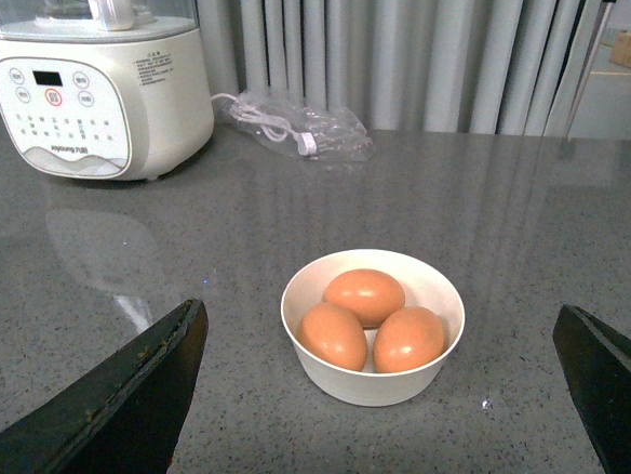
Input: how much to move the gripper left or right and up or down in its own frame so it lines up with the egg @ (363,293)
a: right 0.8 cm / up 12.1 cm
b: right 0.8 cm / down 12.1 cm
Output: b: right 0.8 cm / down 12.1 cm
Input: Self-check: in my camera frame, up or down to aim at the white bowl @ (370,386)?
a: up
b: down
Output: b: down
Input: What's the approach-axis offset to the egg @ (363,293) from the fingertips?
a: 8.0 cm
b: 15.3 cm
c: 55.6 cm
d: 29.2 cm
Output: b: 15.3 cm
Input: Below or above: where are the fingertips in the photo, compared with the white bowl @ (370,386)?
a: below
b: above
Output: b: above
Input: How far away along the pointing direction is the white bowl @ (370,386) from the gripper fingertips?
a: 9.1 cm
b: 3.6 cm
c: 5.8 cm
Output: a: 9.1 cm
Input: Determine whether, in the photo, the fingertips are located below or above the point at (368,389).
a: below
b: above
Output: b: above
